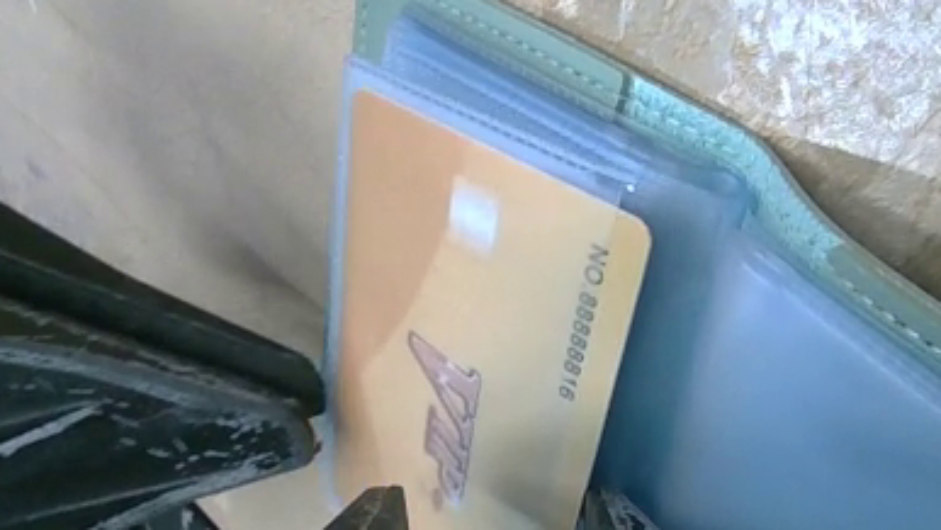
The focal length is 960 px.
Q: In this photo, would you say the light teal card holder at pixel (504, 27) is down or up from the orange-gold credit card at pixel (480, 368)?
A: Up.
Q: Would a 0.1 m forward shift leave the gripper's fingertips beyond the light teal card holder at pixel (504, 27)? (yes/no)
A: Yes.
